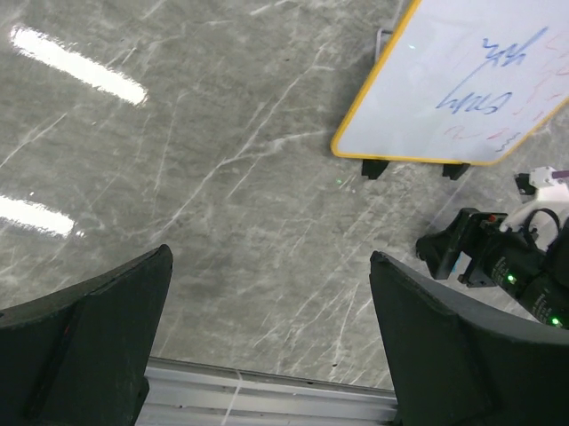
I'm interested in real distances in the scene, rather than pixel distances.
measured distance the spot at <250, 313> to the spot at <28, 157>:
26.8 cm
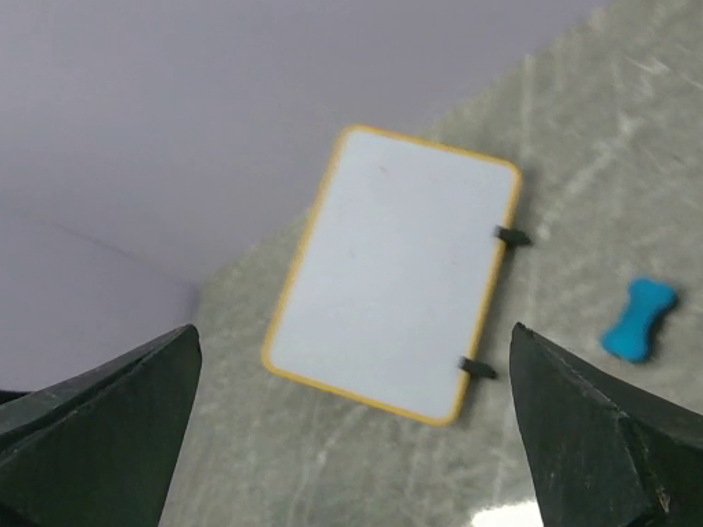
measured distance the spot at <202, 301> to the spot at <385, 463>:
63.3 cm
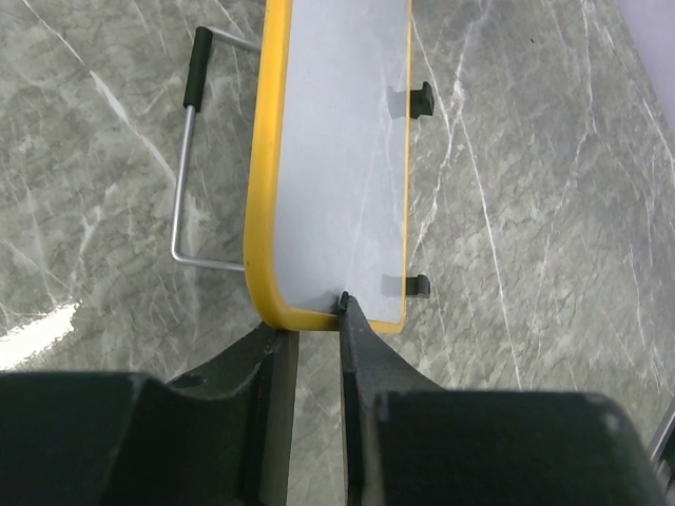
measured distance the spot at <443, 245> to the spot at <316, 471>:
19.4 cm
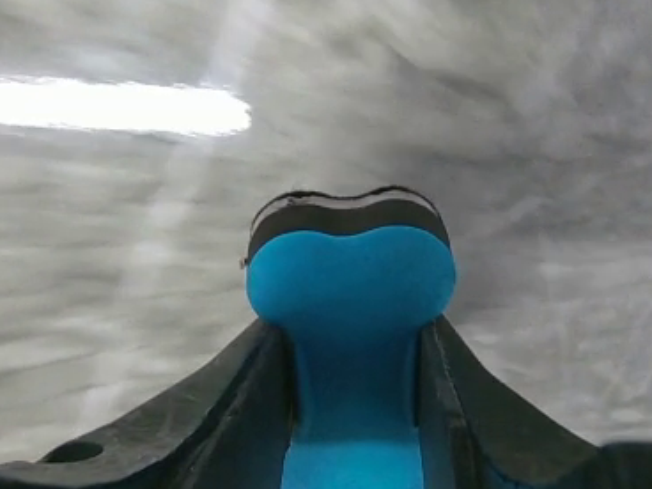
measured distance the spot at <215, 422> to the spot at <628, 46>:
12.6 cm
